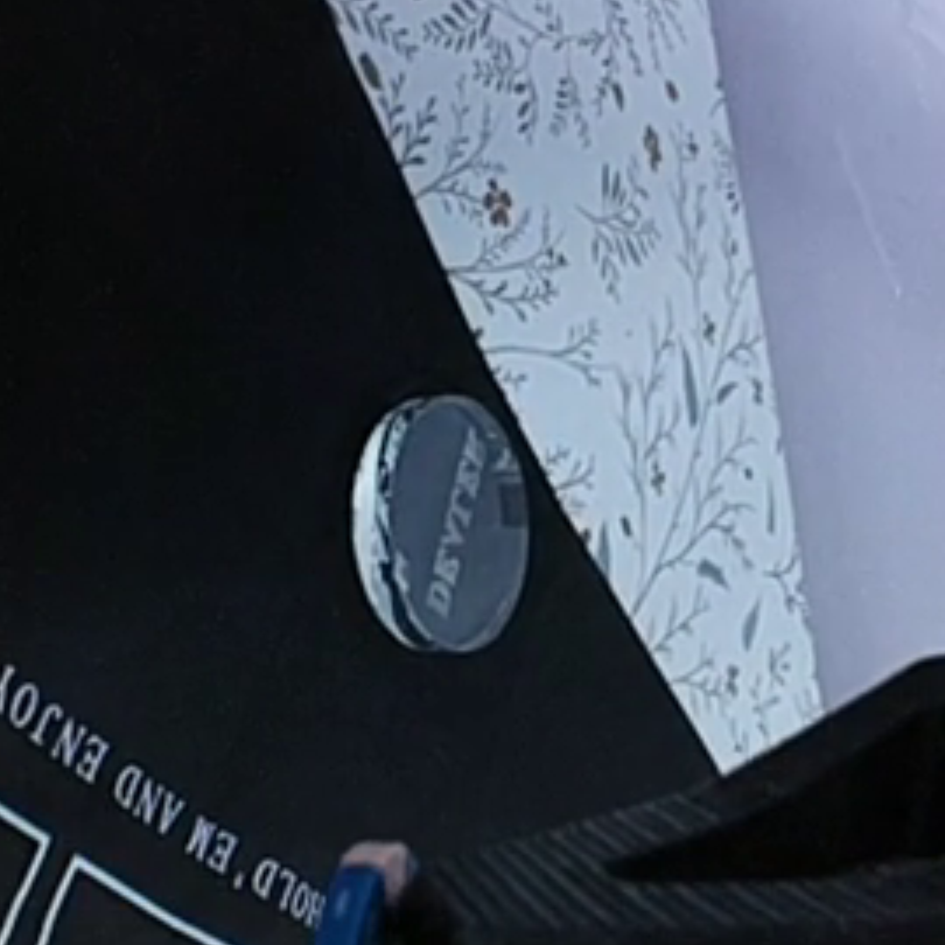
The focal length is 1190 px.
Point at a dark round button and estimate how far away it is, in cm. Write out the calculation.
Pixel: (435, 481)
Edge pixels: (441, 397), (441, 649)
Size in pixels = 649 - 397 = 252 px
True size ≈ 5.8 cm
Depth = focal length × true size / size in pixels = 1190 × 5.8 / 252 = 27.4 cm
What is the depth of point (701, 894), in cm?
7.7
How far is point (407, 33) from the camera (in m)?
0.286
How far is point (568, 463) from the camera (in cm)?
35.0
